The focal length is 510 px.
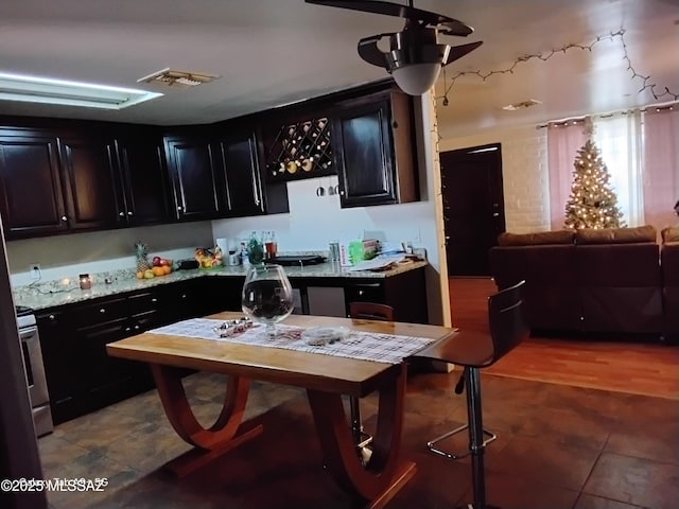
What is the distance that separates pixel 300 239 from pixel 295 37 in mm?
2393

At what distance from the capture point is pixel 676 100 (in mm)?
6488

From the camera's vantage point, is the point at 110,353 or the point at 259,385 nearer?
the point at 110,353

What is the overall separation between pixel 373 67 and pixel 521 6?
1.14 metres

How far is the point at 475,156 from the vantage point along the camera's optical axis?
8102mm

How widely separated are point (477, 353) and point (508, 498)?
2.59 feet

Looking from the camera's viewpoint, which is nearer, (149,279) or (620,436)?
(620,436)

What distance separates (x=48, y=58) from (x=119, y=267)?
2.43 metres

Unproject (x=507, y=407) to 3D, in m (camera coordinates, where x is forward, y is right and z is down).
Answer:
(3.30, 1.09, 0.99)

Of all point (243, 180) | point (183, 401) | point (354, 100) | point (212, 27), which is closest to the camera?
point (212, 27)

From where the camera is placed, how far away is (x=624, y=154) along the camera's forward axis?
6.95 metres

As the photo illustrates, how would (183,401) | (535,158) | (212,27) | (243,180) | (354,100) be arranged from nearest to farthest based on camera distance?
(212,27) → (183,401) → (354,100) → (243,180) → (535,158)

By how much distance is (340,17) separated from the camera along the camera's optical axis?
98.2 inches

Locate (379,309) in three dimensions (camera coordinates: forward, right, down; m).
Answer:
(2.77, 0.22, 0.30)

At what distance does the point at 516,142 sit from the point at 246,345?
6606 millimetres

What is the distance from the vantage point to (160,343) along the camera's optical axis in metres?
2.41

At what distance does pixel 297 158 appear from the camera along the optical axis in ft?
14.8

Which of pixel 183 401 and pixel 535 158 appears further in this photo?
pixel 535 158

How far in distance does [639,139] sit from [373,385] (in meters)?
6.72

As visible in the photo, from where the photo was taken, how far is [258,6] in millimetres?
2262

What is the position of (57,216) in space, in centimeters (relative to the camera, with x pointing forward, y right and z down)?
(407, -224, -30)

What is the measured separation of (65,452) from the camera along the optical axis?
10.5 feet

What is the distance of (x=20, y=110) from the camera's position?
3.80 metres
